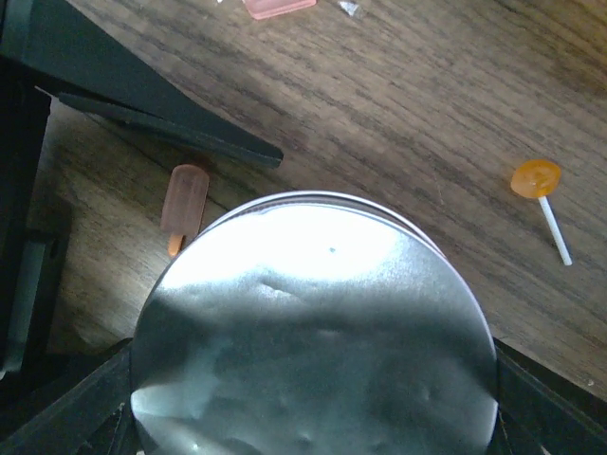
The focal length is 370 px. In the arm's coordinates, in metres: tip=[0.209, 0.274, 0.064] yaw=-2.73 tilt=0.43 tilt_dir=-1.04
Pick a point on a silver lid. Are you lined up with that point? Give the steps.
Silver lid: at (313, 327)
Where the gripper would land: (307, 361)
Gap right in the image ≈ 0.003 m
Gap up in the image ≈ 0.014 m
Image right, in the arm's axes = (cos(yaw), sin(yaw)) = (cos(-2.73), sin(-2.73)) = (-0.916, -0.400)
Image up, in the arm's axes = (-sin(yaw), cos(yaw)) = (0.400, -0.916)
Move = gap right * image right + gap up * image up = 0.003 * (-0.916, -0.400) + 0.014 * (0.400, -0.916) = (0.003, -0.014) m
Goal = tip + move = (0.209, 0.274) + (0.003, -0.014) = (0.212, 0.260) m
Distance to move = sqrt(0.003^2 + (-0.014)^2) = 0.014 m
Lined up (within 0.02 m)? 0.014 < 0.02, so yes
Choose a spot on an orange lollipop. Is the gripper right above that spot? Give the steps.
Orange lollipop: at (536, 179)
Where the gripper would land: (307, 361)
Gap right in the image ≈ 0.081 m
Gap up in the image ≈ 0.052 m
Image right, in the arm's axes = (cos(yaw), sin(yaw)) = (cos(-2.73), sin(-2.73)) = (-0.916, -0.400)
Image up, in the arm's axes = (-sin(yaw), cos(yaw)) = (0.400, -0.916)
Move = gap right * image right + gap up * image up = 0.081 * (-0.916, -0.400) + 0.052 * (0.400, -0.916) = (-0.053, -0.080) m
Goal = tip + move = (0.209, 0.274) + (-0.053, -0.080) = (0.156, 0.194) m
Distance to move = sqrt((-0.053)^2 + (-0.080)^2) = 0.096 m
Lined up (within 0.02 m)? 0.096 >= 0.02, so no
